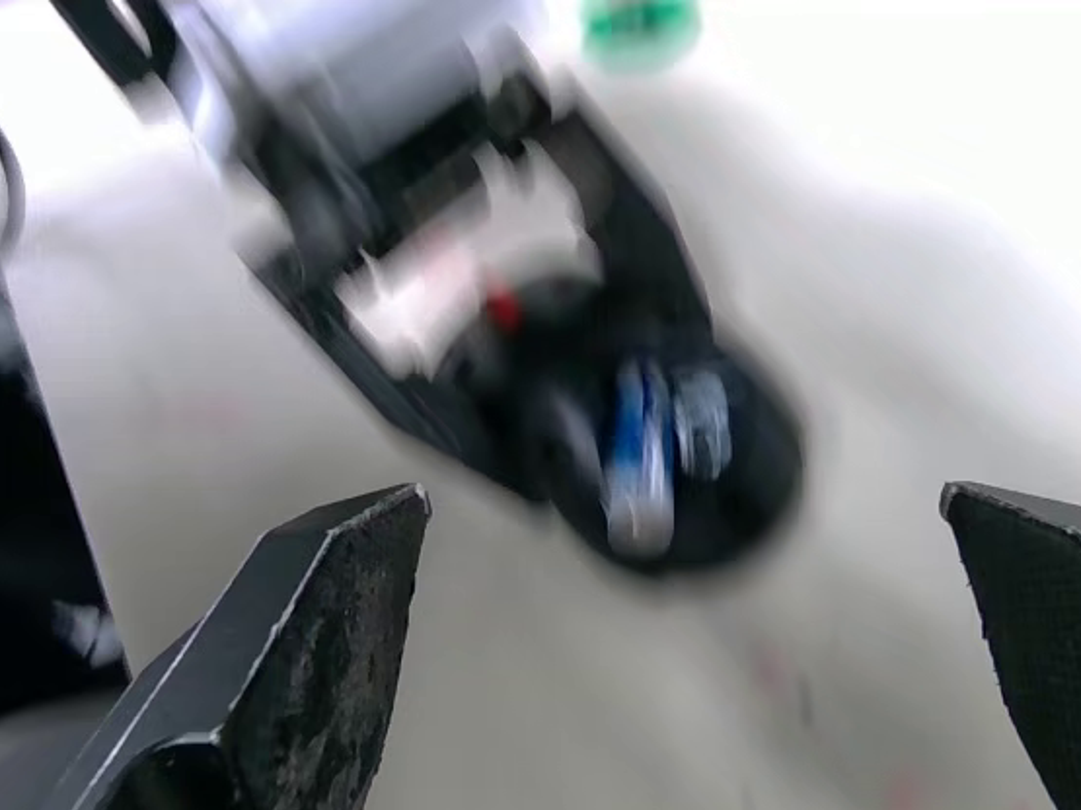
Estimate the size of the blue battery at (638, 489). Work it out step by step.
True span ≈ 4.5 cm
Edge pixels: (638, 365), (638, 557)
Apparent span = 557 − 365 = 192 px
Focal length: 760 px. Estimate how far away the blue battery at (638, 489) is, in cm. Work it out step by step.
Depth = focal length × true span / apparent span = 760 × 4.5 / 192 = 17.8 cm
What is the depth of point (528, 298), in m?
0.194
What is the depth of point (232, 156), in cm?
14.7
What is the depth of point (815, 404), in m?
0.194
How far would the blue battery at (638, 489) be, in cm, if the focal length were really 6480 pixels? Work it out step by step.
Depth = focal length × true span / apparent span = 6480 × 4.5 / 192 = 151.9 cm
